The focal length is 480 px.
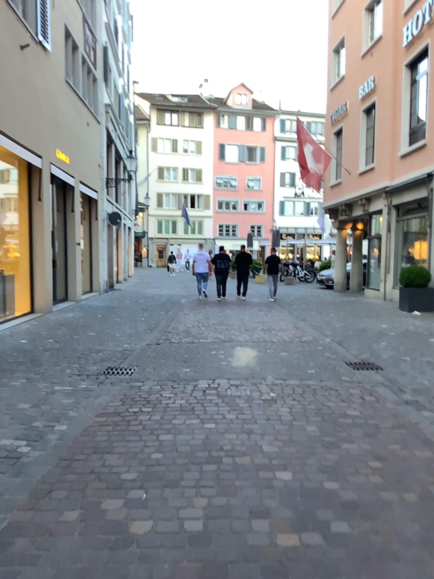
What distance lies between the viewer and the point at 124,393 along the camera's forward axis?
4.32 m

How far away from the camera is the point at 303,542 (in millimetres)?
2062

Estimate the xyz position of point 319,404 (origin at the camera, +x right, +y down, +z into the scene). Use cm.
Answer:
(85, 101, 398)

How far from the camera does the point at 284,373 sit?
498cm

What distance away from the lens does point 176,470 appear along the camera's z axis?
2.78 meters

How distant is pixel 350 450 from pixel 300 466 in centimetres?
43

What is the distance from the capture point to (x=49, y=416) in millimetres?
3775

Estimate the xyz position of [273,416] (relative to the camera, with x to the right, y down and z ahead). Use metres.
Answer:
(0.44, 1.03, 3.70)

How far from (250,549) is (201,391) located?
237 cm

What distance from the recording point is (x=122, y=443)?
3217 millimetres

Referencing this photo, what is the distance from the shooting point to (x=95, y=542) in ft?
6.87

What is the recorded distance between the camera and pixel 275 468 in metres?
2.79

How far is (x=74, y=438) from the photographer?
3.32 meters

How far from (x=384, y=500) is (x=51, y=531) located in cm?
163

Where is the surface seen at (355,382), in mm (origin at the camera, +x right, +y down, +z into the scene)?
(1347, 961, 4633)
